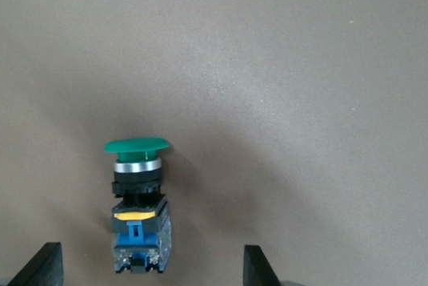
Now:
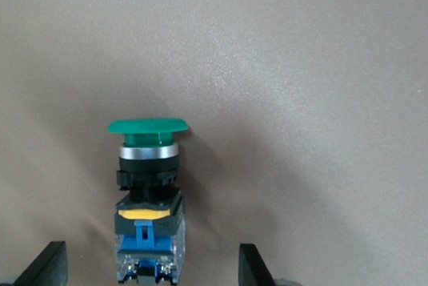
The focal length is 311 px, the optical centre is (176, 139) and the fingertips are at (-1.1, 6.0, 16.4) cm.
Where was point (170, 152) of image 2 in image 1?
[154, 166]
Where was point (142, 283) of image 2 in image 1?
[135, 272]
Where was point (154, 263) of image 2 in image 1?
[144, 256]
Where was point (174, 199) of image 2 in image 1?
[159, 202]
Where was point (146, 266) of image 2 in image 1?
[138, 258]
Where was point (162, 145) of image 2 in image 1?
[148, 160]
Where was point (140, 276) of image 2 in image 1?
[133, 267]
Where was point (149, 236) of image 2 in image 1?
[139, 233]
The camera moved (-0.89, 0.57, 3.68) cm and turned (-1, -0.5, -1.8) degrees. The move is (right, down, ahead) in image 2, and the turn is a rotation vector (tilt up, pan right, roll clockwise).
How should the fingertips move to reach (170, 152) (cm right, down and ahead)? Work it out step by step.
Match in image 1: (154, 166)
Lens distortion: small
Corrected for the turn = (154, 166) rotated by (1, 0.5, 1.8) degrees = (156, 160)
Parallax in x = 156 - 170 = -14 px
Pixels from centre = 156 - 176 = -20 px
Depth = (focal length × move right - pixels from centre × move ahead) / parallax = (311 × (-0.89) - (-20) × 3.68) / (-14) = (-276.79 - (-73.6)) / (-14) = -203.19 / (-14) = 14.5 cm
Right of the camera = (x - centre x) × depth / focal length = (170 - 176) × 14.5 / 311 = -0.3 cm
Down from the camera = (y - centre y) × depth / focal length = (152 - 139) × 14.5 / 311 = 0.6 cm
From the fingertips = (right, down, depth) - fingertips = (-0.3, 0.6, 14.5) - (-1.1, 6.0, 16.4) = (0.8, -5.4, -1.9) cm
If I closed now, would that point be between the fingertips? no
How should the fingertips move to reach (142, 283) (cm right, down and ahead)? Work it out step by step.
Match in image 1: (135, 272)
Lens distortion: small
Corrected for the turn = (135, 272) rotated by (1, 0.5, 1.8) degrees = (134, 264)
Parallax in y = 264 - 283 = -19 px
Pixels from centre = 264 - 139 = 125 px
Depth = (focal length × move down - pixels from centre × move ahead) / parallax = (311 × 0.57 - 125 × 3.68) / (-19) = (177.27 - 460) / (-19) = -282.73 / (-19) = 14.9 cm
Right of the camera = (x - centre x) × depth / focal length = (142 - 176) × 14.9 / 311 = -1.6 cm
Down from the camera = (y - centre y) × depth / focal length = (283 - 139) × 14.9 / 311 = 6.9 cm
From the fingertips = (right, down, depth) - fingertips = (-1.6, 6.9, 14.9) - (-1.1, 6.0, 16.4) = (-0.5, 0.9, -1.5) cm
If I closed now, would that point be between the fingertips? yes
